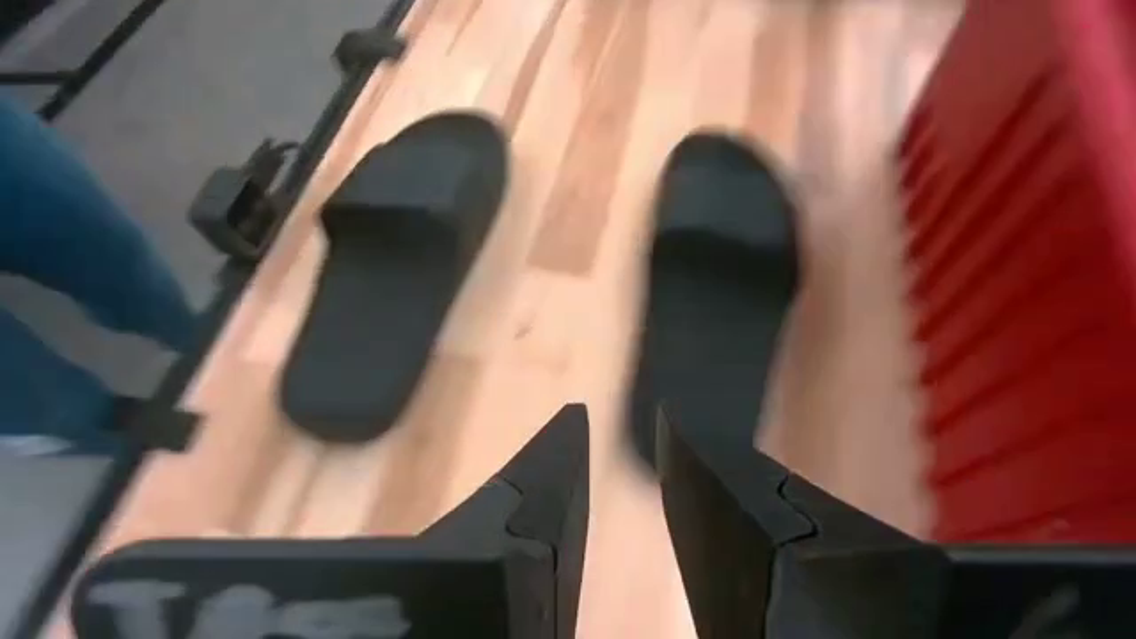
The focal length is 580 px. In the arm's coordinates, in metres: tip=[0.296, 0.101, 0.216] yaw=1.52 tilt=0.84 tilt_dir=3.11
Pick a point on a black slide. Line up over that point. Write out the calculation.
Black slide: at (412, 205)
Going straight down, the gripper lands at: (598, 555)
Error right in the image ≈ -0.111 m
Error up in the image ≈ 0.192 m
Image right, in the arm's axes = (cos(yaw), sin(yaw)) = (cos(1.52), sin(1.52)) = (0.051, 0.999)
Image up, in the arm's axes = (-sin(yaw), cos(yaw)) = (-0.999, 0.051)
Move = error right × image right + error up × image up = -0.111 × (0.051, 0.999) + 0.192 × (-0.999, 0.051) = (-0.197, -0.101) m
Goal = tip + move = (0.296, 0.101) + (-0.197, -0.101) = (0.099, 0.000) m
Length of the move = √((-0.197)² + (-0.101)²) = 0.221 m
Lined up before moving (within 0.02 m)? 0.221 ≥ 0.02, so no
